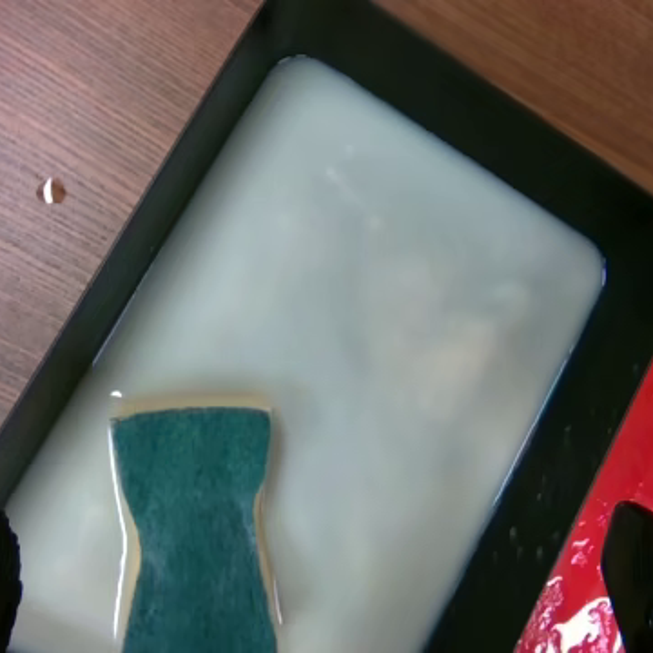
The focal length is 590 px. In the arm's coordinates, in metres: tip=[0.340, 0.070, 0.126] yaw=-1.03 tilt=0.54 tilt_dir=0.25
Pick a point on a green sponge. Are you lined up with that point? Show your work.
Green sponge: pixel (191, 447)
Where the gripper would land: (254, 446)
Gap right in the image ≈ -0.021 m
Gap up in the image ≈ 0.001 m
Image right, in the arm's axes = (cos(yaw), sin(yaw)) = (cos(-1.03), sin(-1.03)) = (0.515, -0.857)
Image up, in the arm's axes = (-sin(yaw), cos(yaw)) = (0.857, 0.515)
Move = gap right * image right + gap up * image up = -0.021 * (0.515, -0.857) + 0.001 * (0.857, 0.515) = (-0.010, 0.019) m
Goal = tip + move = (0.340, 0.070) + (-0.010, 0.019) = (0.330, 0.089) m
Length of the move = sqrt((-0.010)^2 + 0.019^2) = 0.021 m
Lined up (within 0.02 m)? 0.021 >= 0.02, so no
